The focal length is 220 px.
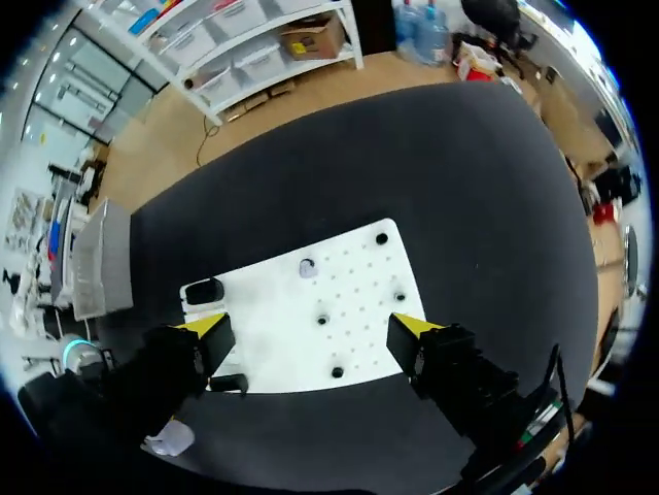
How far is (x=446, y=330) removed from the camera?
69mm

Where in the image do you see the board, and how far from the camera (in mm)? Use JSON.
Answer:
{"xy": [279, 340], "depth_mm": 221}

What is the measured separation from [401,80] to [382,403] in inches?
63.94

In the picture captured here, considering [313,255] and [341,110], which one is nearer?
[313,255]

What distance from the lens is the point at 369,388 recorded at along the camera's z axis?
0.192 metres

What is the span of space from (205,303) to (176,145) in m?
1.936

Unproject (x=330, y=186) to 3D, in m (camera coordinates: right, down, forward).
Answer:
(0.015, -0.063, 0.248)

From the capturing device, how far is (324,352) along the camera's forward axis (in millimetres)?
207

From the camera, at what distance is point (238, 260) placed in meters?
0.261

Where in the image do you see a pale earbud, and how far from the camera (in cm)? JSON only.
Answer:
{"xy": [309, 269], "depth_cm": 21.3}

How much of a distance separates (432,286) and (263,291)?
0.185m

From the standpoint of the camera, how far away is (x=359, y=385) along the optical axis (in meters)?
0.195

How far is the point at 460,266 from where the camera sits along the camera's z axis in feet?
0.636

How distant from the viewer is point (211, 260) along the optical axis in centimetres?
27.3

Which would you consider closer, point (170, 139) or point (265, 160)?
point (265, 160)

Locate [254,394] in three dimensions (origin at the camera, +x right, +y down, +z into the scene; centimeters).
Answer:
(-7.9, 19.6, 21.9)

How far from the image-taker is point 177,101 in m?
1.761

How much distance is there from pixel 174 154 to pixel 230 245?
1.851 meters

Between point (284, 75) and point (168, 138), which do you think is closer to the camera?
point (284, 75)
